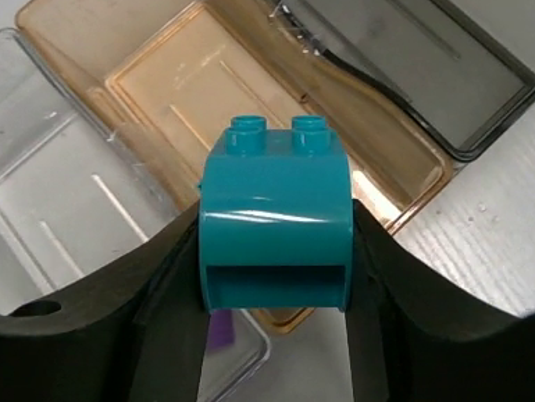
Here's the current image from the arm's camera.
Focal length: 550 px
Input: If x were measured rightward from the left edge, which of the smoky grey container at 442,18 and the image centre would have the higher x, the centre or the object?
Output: the object
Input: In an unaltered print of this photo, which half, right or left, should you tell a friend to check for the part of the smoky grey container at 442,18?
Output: right
